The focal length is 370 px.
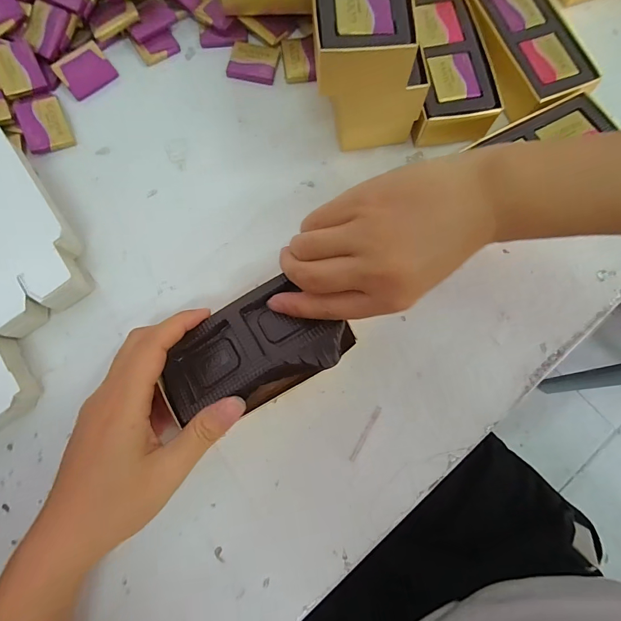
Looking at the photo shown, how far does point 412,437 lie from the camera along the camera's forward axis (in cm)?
24.6

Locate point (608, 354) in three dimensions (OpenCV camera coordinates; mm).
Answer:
(770, 113, 970)

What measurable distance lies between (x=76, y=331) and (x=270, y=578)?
0.206m

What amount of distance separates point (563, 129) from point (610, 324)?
1011 mm

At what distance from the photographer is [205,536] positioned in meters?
0.230

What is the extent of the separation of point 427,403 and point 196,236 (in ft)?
0.664

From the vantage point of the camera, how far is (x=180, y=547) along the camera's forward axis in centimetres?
22.9

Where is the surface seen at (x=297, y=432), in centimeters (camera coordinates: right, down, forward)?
(-0.9, 8.2, 24.8)

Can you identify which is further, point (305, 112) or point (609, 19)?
point (609, 19)

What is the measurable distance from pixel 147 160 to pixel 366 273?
0.215 metres

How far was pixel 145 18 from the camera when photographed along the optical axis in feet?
1.016

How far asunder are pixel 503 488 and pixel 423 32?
1.358ft

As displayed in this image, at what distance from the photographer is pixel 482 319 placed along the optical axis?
26.7 centimetres

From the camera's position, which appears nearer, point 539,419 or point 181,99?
point 181,99

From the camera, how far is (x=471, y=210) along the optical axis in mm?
182

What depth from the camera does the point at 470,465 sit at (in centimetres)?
39.0

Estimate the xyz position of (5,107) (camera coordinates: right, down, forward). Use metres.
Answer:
(-0.235, -0.156, 0.290)

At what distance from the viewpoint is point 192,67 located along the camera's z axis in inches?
12.27

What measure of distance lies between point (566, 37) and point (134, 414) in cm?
39.5

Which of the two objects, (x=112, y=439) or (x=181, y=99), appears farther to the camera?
(x=181, y=99)

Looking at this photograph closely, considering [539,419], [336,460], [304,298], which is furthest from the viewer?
[539,419]

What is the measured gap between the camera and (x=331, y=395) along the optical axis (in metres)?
0.254

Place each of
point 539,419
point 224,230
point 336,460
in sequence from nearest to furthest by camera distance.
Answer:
point 336,460, point 224,230, point 539,419
